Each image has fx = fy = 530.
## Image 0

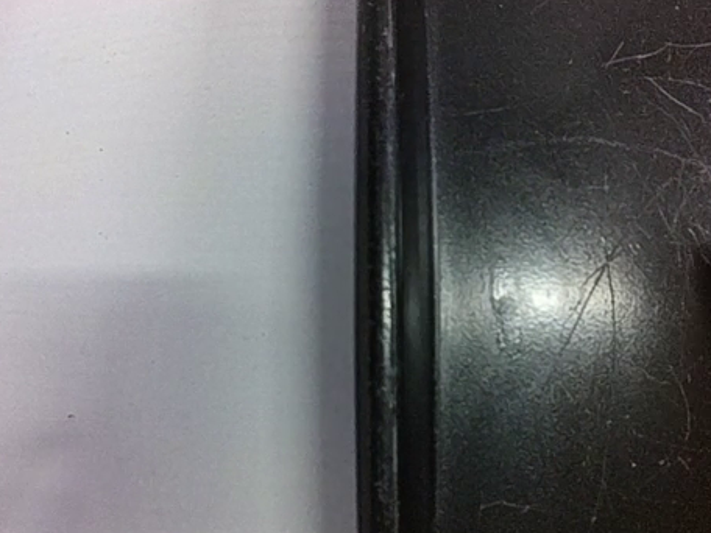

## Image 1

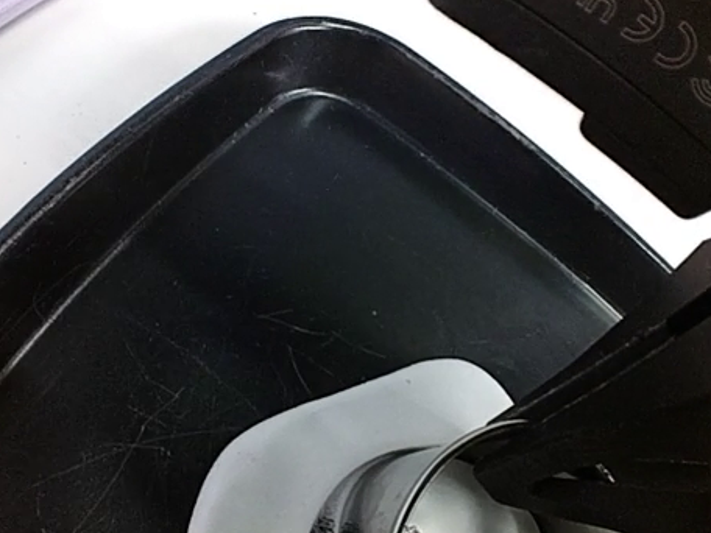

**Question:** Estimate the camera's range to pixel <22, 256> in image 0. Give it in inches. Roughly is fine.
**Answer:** 4 inches

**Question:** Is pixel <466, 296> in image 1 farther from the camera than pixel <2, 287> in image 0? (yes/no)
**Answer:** yes

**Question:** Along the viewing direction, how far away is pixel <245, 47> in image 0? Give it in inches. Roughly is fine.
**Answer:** 4 inches

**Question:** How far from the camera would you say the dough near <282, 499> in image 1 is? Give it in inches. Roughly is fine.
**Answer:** 4 inches

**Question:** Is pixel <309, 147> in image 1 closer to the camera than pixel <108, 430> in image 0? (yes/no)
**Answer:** no

